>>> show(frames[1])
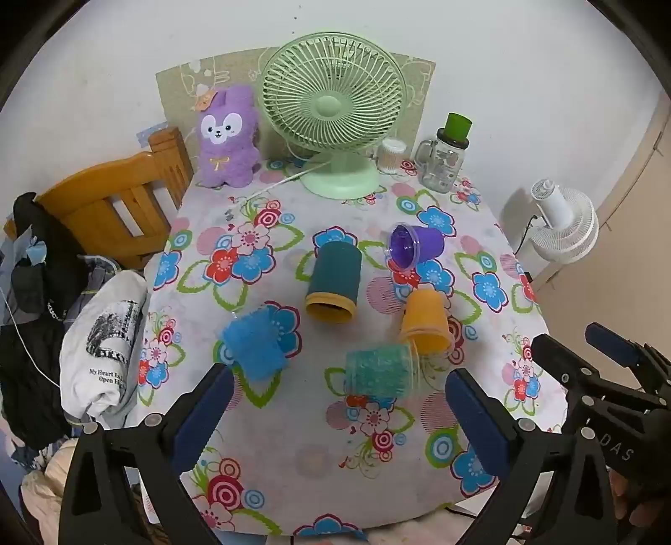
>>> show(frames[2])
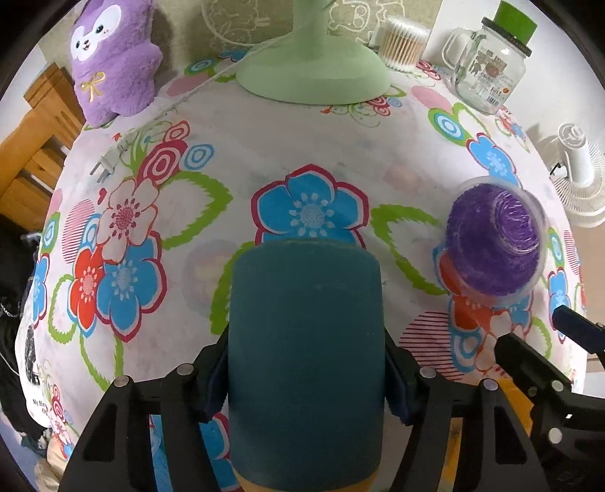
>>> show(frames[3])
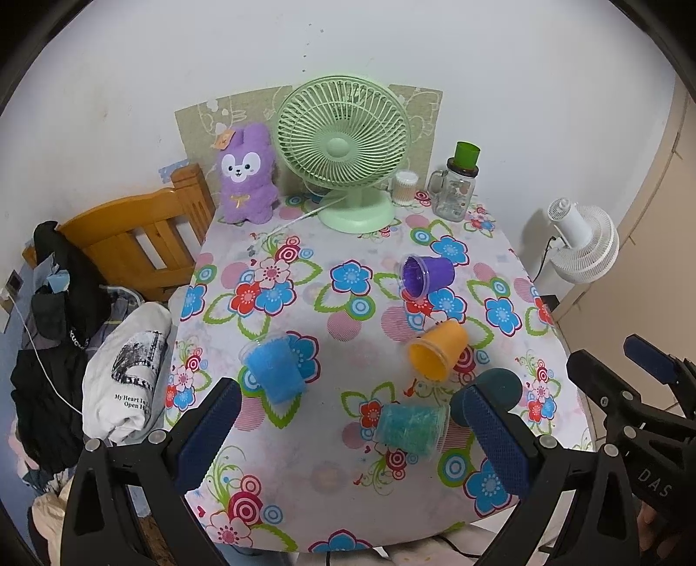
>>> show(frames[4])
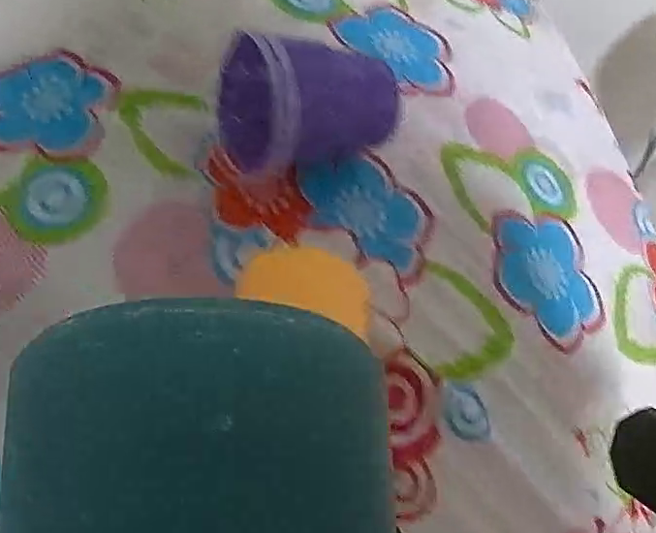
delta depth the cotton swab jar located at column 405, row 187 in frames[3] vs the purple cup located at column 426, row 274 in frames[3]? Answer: 0.173 meters
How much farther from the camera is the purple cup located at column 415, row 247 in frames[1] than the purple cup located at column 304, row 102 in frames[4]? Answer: 0.110 meters
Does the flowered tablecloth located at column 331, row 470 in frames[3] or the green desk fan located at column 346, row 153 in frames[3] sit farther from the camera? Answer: the green desk fan
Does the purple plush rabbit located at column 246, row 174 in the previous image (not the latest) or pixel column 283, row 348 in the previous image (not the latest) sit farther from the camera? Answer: the purple plush rabbit located at column 246, row 174 in the previous image (not the latest)
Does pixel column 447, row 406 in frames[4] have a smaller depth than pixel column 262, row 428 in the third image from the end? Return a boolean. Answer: false
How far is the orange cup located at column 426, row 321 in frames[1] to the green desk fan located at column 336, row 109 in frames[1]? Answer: 0.307 meters
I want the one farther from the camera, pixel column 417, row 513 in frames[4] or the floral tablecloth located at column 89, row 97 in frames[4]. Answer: the floral tablecloth located at column 89, row 97 in frames[4]
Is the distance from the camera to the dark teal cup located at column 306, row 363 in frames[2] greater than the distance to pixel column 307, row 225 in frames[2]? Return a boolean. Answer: false
